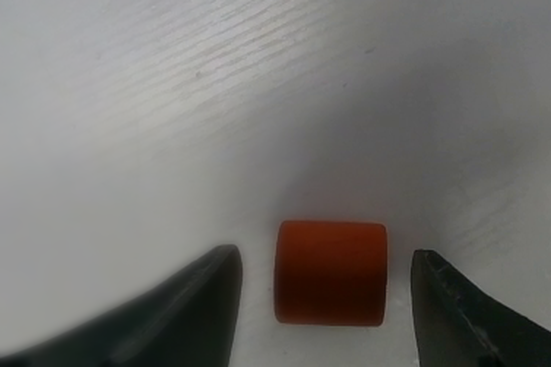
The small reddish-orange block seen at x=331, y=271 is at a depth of 15 cm.
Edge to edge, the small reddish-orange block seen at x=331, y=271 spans 3 cm.
